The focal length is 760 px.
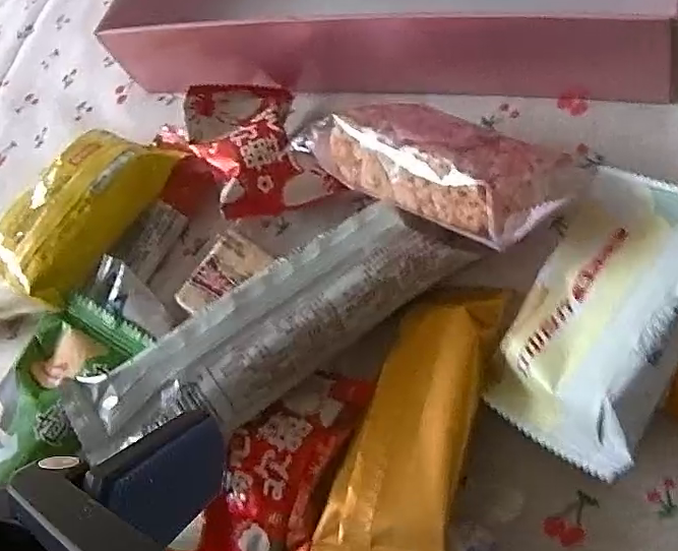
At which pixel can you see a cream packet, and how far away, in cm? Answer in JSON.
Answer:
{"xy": [613, 315], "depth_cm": 20.2}

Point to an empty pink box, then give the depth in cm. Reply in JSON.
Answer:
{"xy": [410, 56], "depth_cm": 27.5}

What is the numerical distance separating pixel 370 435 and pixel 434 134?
0.308 feet

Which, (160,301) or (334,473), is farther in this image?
(160,301)

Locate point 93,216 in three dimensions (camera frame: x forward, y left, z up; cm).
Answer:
(28.5, 9.6, 2.2)

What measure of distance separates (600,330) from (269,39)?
172 mm

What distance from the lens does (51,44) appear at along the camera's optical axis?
42.2 centimetres

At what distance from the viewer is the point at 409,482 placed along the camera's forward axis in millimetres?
201

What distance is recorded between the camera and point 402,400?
21.9 centimetres

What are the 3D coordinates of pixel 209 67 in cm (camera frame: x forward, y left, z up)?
(32.0, 5.8, 8.9)

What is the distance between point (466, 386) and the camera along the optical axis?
21.5 cm

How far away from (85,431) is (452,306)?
120 millimetres

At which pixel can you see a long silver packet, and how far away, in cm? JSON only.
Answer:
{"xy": [267, 335], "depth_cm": 22.2}

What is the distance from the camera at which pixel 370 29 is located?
0.267 meters

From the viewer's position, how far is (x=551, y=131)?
26.6cm

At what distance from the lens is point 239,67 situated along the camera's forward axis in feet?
1.034

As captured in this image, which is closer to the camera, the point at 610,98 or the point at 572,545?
the point at 572,545

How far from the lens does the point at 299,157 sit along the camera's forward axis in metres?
0.272

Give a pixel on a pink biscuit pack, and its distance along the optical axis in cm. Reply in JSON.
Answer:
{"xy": [450, 168], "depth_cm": 22.0}

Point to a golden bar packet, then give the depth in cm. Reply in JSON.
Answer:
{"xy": [405, 447], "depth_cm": 20.8}

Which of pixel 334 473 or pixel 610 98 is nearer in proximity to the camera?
pixel 334 473

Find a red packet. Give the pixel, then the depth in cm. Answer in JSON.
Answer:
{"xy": [278, 498], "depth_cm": 21.6}

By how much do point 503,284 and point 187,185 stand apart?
5.32 inches
